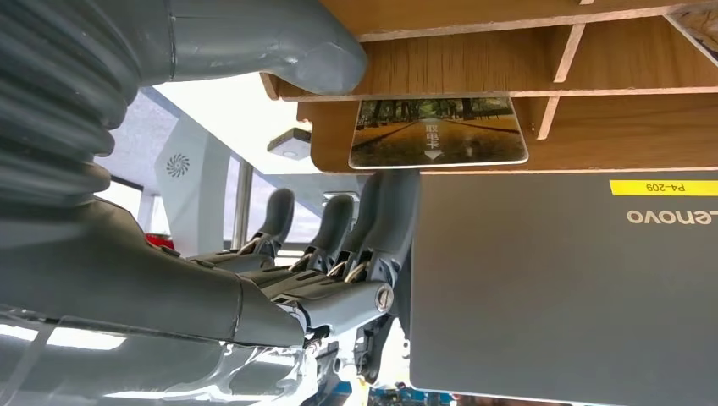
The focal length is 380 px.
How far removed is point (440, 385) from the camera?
23.8 cm

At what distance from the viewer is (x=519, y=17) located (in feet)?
0.363

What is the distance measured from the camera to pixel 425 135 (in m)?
0.127

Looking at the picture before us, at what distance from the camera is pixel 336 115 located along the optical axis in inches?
6.56

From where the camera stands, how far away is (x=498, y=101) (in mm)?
133

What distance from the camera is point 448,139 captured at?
124 mm

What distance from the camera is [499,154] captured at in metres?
0.117

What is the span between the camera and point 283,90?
5.60 inches

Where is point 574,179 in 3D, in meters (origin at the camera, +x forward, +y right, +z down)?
(0.277, 0.158, -0.015)

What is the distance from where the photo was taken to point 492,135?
122 millimetres
